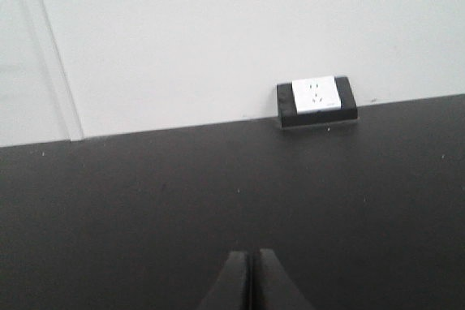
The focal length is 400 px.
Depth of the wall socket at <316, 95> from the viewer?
788 mm
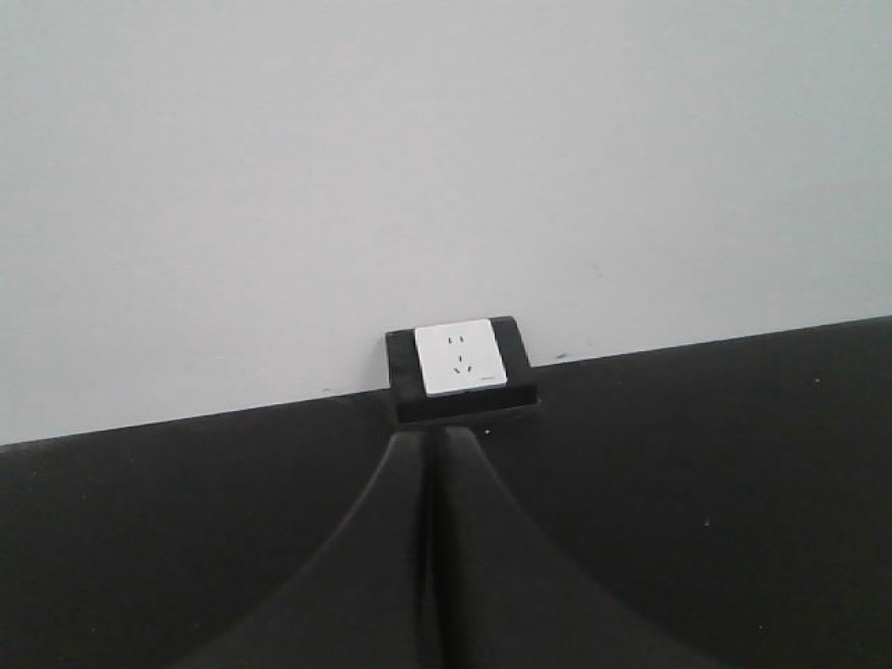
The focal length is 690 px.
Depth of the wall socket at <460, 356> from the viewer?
727 mm
